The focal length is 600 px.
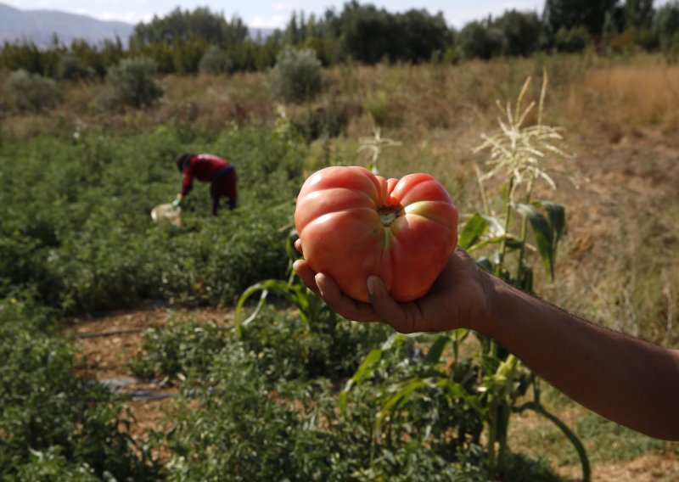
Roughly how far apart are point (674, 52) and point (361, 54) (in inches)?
607

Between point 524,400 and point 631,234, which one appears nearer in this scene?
point 524,400

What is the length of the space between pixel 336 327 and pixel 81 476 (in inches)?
86.5

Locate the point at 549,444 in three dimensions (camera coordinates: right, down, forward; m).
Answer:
(1.21, 1.17, 3.42)

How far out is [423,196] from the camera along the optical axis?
144 cm

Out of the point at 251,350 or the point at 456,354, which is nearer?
the point at 456,354

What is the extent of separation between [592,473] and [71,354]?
2930 mm

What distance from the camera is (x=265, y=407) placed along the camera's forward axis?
2758 millimetres

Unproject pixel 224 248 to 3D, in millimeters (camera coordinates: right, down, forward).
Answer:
(-1115, 70, 5773)

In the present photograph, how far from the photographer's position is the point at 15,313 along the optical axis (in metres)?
4.13

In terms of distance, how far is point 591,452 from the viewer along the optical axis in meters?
3.33

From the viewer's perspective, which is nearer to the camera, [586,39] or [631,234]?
[631,234]

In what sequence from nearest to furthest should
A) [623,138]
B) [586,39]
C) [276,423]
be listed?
[276,423] < [623,138] < [586,39]

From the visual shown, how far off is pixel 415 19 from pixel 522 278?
2698 centimetres

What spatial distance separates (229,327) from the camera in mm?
4594

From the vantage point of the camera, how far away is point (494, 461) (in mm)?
2793

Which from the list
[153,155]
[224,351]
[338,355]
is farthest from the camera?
[153,155]

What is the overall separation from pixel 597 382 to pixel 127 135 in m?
14.0

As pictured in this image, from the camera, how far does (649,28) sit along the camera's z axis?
98.2 feet

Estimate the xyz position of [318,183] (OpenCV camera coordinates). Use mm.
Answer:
(-50, -138, 1439)

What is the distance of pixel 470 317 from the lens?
4.57 ft

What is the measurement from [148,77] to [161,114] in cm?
285

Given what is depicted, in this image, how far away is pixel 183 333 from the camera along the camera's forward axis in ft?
14.8
